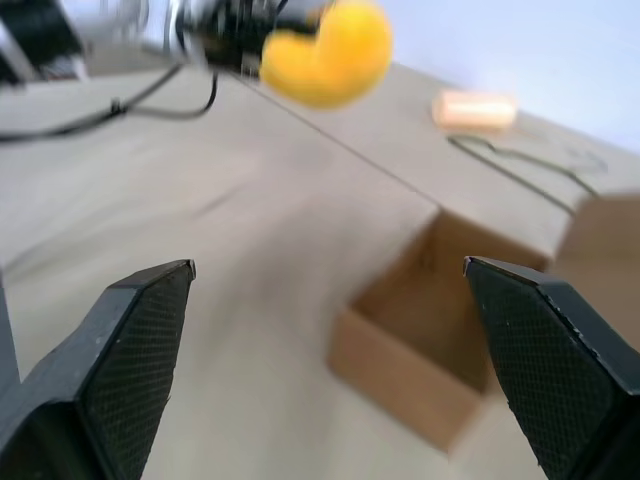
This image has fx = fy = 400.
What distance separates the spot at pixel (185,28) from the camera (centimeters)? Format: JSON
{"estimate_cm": 25.6}
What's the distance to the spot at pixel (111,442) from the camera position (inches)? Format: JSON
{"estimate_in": 2.4}
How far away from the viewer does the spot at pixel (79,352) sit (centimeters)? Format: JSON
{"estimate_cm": 6.0}
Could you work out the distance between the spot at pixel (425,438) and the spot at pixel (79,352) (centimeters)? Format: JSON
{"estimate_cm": 21.2}
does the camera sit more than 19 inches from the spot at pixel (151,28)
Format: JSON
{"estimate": false}
